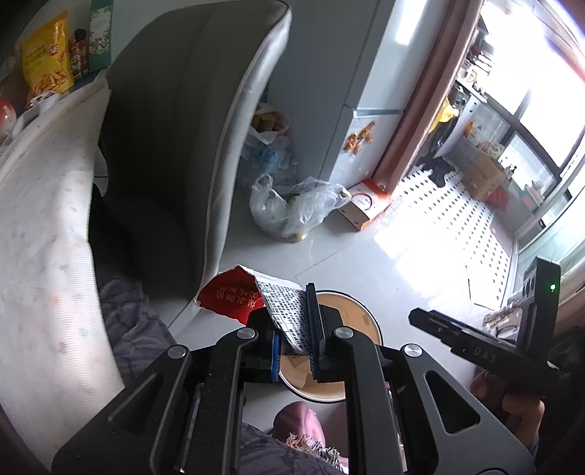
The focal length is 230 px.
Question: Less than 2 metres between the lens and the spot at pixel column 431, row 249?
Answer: yes

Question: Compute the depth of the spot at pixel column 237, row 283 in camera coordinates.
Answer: roughly 0.155 metres

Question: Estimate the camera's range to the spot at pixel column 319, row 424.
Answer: roughly 0.412 metres

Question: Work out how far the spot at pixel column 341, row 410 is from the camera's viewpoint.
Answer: roughly 0.632 metres

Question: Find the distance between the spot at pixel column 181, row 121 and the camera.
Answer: roughly 0.311 metres

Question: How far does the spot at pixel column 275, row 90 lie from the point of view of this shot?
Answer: roughly 0.955 metres

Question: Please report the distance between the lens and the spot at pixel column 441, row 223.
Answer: roughly 1.381 metres

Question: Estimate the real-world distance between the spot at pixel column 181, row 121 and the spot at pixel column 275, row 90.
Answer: roughly 0.839 metres

